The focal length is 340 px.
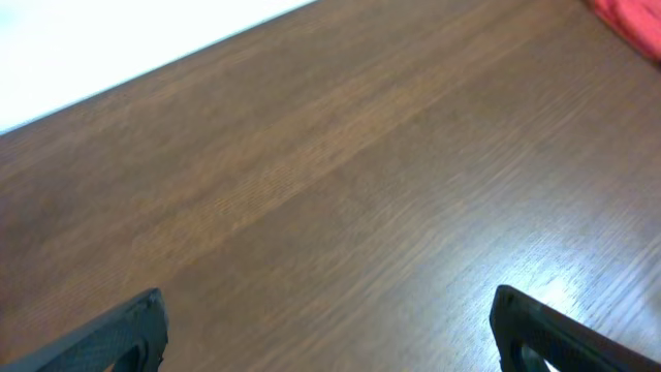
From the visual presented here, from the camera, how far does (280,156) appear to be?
0.896 ft

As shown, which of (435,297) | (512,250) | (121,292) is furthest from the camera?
(512,250)

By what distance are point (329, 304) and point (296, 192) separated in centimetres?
8.9

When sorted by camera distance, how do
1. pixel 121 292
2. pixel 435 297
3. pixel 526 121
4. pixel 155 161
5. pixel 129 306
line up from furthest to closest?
pixel 526 121
pixel 435 297
pixel 155 161
pixel 121 292
pixel 129 306

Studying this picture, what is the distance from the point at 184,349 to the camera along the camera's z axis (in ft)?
0.726

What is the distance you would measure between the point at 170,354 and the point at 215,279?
5.4cm

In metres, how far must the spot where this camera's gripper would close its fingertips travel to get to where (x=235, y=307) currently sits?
0.163

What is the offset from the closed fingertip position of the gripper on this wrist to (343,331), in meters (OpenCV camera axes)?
(0.010, 0.073, 0.153)

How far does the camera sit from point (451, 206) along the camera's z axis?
0.297 meters

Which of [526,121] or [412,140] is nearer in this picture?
[412,140]

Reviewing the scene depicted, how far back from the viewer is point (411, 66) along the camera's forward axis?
32.9cm

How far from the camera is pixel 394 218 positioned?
0.923 ft

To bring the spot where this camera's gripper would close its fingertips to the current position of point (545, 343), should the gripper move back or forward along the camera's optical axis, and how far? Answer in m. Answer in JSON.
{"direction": "back", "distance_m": 0.023}

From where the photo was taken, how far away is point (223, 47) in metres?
0.288

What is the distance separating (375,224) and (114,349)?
0.220m

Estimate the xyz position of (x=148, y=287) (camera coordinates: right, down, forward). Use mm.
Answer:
(-124, 69, 226)

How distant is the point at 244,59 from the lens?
289 mm

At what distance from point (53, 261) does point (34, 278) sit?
1.3 cm

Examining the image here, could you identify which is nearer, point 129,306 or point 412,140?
point 129,306

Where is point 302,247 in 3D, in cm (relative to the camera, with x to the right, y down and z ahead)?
(-2.2, 4.6, 25.7)

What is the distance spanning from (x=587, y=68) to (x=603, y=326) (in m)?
0.284

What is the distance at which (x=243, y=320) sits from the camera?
0.234 metres

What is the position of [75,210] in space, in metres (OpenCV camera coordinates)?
(-0.176, 0.016, 0.229)

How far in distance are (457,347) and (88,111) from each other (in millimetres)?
336

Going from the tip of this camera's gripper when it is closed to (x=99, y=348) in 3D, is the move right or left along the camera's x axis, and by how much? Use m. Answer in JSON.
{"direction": "left", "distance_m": 0.047}

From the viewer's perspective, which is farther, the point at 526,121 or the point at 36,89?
the point at 526,121

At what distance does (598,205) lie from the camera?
1.103 ft
